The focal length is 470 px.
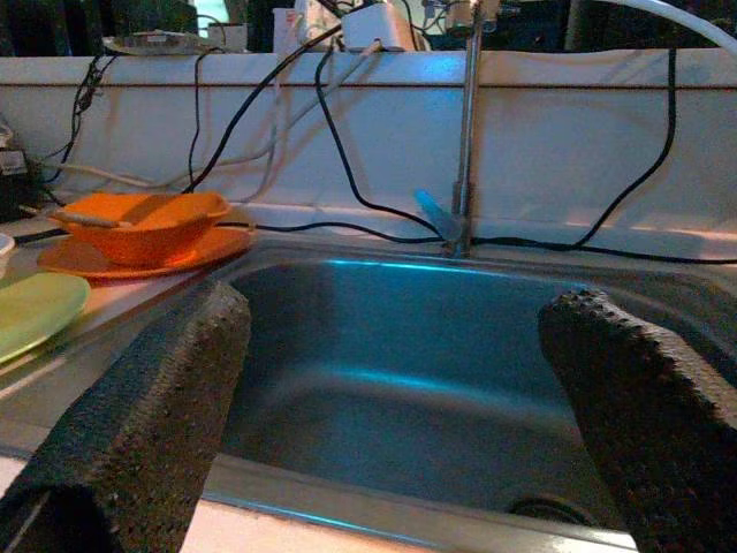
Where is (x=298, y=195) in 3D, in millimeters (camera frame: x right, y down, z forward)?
(-95, -107, 653)

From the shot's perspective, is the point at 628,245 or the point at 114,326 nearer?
the point at 114,326

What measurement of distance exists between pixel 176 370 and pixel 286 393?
0.517m

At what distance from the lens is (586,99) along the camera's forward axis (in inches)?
20.27

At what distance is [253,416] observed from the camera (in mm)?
518

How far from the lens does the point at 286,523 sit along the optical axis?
0.192 meters

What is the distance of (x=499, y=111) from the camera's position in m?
0.545

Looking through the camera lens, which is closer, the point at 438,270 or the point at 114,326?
the point at 114,326

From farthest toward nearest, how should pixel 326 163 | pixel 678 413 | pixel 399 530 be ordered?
pixel 326 163 → pixel 399 530 → pixel 678 413

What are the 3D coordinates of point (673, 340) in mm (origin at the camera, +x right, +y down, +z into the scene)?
(48, 11, 72)

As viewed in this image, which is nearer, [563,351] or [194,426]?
[194,426]

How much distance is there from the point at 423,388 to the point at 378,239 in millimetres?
203

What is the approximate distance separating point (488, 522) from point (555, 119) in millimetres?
473

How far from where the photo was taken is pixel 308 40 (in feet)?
1.879

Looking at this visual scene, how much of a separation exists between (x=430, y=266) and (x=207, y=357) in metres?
0.475

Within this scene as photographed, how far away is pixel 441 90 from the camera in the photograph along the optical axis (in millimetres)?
547

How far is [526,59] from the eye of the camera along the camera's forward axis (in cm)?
49.7

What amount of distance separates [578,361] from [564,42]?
1.952 feet

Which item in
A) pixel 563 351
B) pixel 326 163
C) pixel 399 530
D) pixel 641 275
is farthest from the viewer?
pixel 326 163

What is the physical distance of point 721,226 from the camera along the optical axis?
0.533 metres

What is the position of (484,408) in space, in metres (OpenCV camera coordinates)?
(0.141, 0.164, 0.547)

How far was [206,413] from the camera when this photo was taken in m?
0.076

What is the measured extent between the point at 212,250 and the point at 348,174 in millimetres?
207
